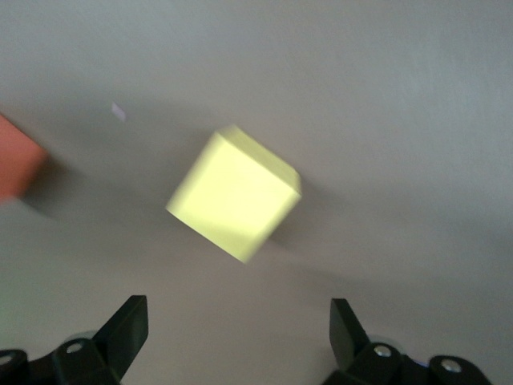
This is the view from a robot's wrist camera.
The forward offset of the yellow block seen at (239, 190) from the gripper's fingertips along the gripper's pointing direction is 3.8 cm.
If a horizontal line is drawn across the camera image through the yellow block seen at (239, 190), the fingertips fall below it.
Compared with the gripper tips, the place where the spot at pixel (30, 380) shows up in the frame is lower.
